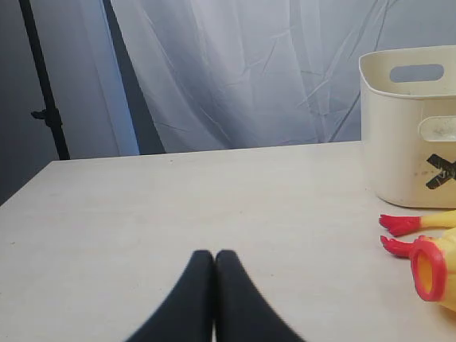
The Euclidean distance from the gripper fingertips to the rubber chicken at (438, 258) is 24.4 centimeters.
